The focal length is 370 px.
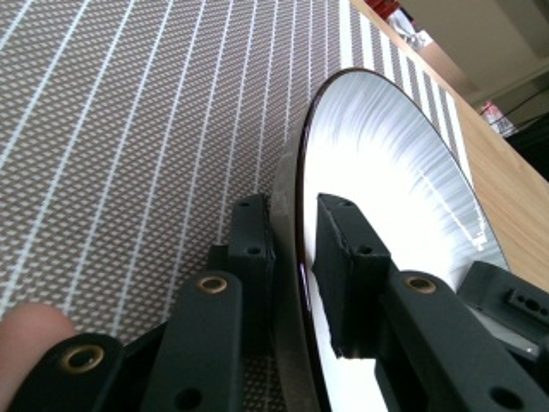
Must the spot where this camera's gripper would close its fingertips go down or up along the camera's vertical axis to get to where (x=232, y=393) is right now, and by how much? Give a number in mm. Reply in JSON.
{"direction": "down", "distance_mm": 16}

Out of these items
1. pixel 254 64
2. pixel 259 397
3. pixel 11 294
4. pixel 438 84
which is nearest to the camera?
pixel 11 294

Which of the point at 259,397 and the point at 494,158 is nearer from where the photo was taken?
the point at 259,397

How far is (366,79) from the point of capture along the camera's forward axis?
6.25 inches

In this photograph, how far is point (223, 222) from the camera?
12.6cm

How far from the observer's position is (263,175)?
0.146m

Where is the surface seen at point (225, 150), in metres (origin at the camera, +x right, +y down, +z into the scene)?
(-0.018, -0.021, 0.138)

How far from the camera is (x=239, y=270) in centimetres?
7.6

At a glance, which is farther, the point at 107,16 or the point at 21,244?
the point at 107,16

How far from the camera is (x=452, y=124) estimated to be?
311 mm

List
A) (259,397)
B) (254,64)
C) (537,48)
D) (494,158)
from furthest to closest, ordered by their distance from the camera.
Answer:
(537,48)
(494,158)
(254,64)
(259,397)

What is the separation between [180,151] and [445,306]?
0.093 m

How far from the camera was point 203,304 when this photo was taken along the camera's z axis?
0.210 feet

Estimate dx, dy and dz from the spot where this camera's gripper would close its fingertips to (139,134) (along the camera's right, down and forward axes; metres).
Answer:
(-0.048, -0.030, 0.003)

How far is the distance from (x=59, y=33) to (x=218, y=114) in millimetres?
57

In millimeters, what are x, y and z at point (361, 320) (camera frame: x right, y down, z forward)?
(17, 23, 76)

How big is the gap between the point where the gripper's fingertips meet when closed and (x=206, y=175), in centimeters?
3.6

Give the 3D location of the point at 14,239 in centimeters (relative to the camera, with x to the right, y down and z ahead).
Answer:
(-6.2, 0.8, 8.5)

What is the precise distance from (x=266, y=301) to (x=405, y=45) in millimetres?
292

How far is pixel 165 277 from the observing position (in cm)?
10.6

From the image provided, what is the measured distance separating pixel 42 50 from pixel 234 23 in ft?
0.286

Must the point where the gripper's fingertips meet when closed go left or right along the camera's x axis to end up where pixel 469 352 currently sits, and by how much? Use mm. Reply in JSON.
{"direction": "right", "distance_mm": 22}

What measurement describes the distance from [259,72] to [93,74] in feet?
0.247

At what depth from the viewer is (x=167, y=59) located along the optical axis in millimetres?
134

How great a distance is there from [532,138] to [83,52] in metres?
1.658

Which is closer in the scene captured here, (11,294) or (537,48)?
(11,294)

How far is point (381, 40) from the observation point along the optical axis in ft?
0.900
